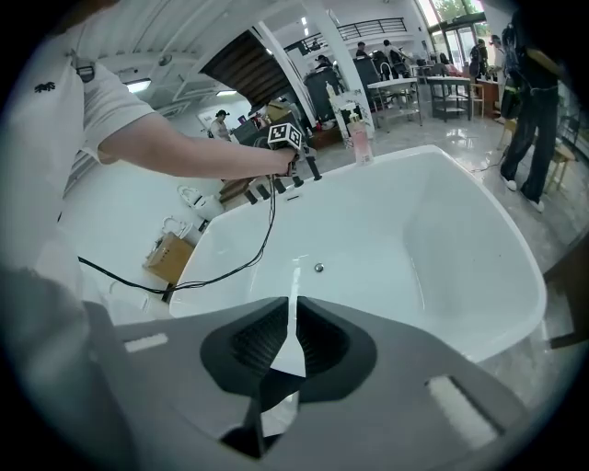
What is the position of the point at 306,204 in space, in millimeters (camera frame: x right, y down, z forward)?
(62, -134, 705)

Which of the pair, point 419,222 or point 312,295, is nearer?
point 419,222

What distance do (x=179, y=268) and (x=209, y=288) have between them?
1.284 meters

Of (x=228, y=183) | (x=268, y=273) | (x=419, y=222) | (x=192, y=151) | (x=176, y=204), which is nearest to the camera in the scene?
(x=192, y=151)

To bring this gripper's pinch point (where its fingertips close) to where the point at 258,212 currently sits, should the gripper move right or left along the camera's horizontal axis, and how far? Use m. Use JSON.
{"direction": "left", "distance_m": 0.210}

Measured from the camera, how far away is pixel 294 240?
87.1 centimetres

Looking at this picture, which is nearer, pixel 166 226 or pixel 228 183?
pixel 166 226

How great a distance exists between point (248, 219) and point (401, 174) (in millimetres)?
850

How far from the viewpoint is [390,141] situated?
1.551m

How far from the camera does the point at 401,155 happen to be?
1.512 ft

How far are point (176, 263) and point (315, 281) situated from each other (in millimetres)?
1886

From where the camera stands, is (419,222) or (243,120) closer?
(419,222)

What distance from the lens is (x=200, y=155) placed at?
0.240 meters

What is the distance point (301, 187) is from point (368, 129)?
191.1 cm

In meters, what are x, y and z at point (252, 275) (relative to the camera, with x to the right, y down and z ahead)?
(-0.336, 0.358, 1.055)

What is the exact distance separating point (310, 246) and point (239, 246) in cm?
54.1

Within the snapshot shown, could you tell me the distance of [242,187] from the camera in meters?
2.845

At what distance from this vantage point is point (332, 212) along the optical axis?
2.283ft

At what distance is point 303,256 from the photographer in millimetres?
939

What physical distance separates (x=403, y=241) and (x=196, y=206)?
3.269 meters

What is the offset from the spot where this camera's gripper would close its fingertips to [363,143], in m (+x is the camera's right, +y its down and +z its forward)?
(0.279, -0.399, 0.356)

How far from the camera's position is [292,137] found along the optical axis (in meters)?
0.361

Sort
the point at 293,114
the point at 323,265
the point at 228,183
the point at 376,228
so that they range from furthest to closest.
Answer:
the point at 228,183 > the point at 293,114 > the point at 323,265 > the point at 376,228

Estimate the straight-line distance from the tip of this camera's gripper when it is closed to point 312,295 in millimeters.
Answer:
751

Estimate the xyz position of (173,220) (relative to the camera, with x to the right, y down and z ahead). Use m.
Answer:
(-2.181, -0.186, 2.034)

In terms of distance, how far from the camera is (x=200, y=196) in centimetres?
262.5

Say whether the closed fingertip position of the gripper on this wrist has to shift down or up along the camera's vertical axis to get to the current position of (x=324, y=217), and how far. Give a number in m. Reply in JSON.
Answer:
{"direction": "up", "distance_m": 0.123}
